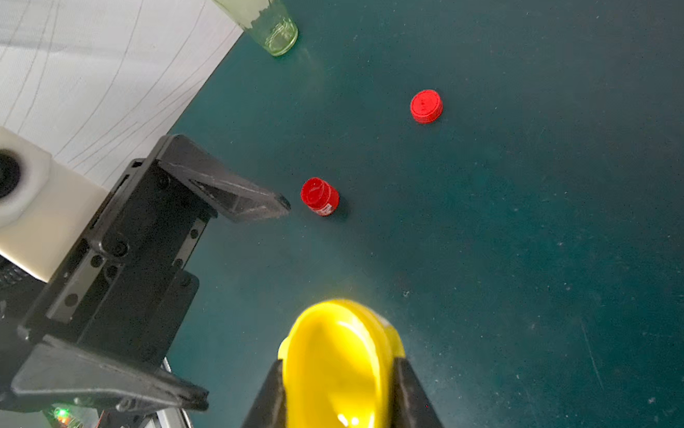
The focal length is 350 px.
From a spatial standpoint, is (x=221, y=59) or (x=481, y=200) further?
(x=221, y=59)

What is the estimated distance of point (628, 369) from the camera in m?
0.254

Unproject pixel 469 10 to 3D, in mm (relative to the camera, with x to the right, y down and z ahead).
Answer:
(155, -232, 410)

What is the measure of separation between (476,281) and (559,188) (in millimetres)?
104

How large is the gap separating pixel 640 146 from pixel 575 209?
71mm

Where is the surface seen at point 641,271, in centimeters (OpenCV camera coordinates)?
(21.9, 3.8, 26.7)

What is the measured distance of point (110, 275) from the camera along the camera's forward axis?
0.550 ft

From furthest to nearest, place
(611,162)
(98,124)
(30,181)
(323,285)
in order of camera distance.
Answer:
1. (98,124)
2. (323,285)
3. (611,162)
4. (30,181)

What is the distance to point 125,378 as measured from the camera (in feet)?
0.469

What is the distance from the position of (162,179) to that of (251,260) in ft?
0.826

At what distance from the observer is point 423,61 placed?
1.362 ft

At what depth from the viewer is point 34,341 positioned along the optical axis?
0.146 m

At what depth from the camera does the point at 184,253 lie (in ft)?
0.654

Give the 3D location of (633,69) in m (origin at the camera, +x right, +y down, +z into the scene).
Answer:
(0.262, -0.122, 0.311)

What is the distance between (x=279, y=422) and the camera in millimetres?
83

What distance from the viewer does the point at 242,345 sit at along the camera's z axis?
0.397 meters

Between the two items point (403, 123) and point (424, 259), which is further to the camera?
point (403, 123)

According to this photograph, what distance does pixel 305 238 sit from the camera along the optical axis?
40.6 centimetres

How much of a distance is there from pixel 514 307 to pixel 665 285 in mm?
99

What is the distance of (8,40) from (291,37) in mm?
385

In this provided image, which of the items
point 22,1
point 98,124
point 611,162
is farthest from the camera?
point 98,124

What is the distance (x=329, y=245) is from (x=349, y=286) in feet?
0.164

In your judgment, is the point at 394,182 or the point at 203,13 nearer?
the point at 394,182
